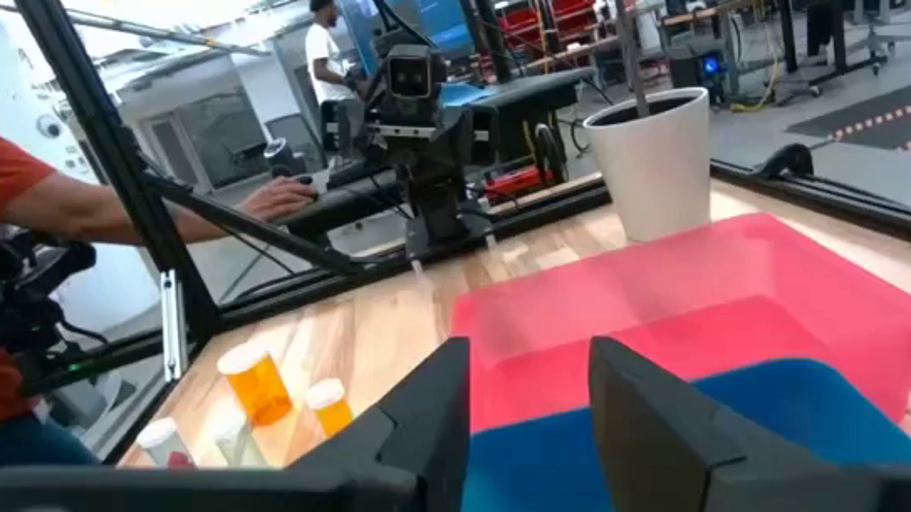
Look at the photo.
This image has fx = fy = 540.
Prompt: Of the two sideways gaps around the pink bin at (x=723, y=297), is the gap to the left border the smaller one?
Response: No

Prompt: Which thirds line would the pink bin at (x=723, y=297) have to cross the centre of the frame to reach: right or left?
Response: Left

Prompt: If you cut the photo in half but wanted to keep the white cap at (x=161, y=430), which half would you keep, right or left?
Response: Left

